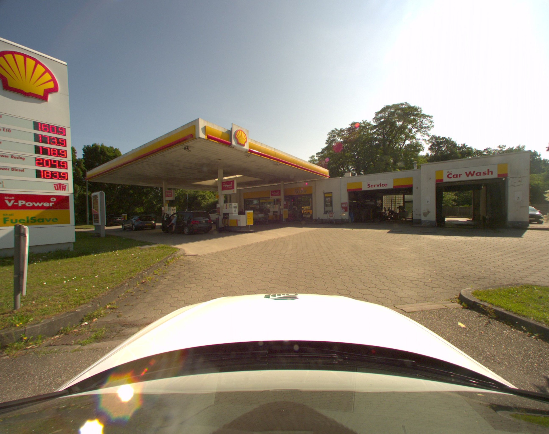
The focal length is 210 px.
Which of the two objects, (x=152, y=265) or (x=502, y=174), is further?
(x=502, y=174)

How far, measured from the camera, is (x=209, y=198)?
1478 inches

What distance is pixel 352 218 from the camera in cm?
2088

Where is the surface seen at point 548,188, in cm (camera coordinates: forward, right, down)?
(272, 357, -35)

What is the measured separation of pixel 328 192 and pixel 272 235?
1093 cm

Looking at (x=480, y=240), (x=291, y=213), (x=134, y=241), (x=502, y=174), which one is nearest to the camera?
(x=480, y=240)

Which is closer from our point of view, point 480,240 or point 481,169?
point 480,240

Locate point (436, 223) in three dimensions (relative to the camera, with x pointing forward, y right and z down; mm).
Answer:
(14691, 11305, 513)

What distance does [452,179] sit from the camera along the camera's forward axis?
14065mm

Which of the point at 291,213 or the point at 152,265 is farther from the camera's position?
the point at 291,213

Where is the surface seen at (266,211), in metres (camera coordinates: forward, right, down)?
(21.67, -1.24, -0.43)

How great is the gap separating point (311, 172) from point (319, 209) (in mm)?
4759

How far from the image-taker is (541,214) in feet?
8.81

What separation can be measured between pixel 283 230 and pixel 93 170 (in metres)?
18.1

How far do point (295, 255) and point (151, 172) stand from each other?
1516 cm

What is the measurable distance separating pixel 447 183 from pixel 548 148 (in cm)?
7589

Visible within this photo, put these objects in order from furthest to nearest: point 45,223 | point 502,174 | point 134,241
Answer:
point 502,174, point 134,241, point 45,223

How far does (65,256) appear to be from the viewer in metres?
7.12

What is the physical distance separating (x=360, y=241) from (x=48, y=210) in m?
12.2

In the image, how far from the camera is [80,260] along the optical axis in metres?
6.39

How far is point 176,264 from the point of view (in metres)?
6.22

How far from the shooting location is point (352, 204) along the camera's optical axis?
2249 centimetres

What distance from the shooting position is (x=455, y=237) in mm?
9462
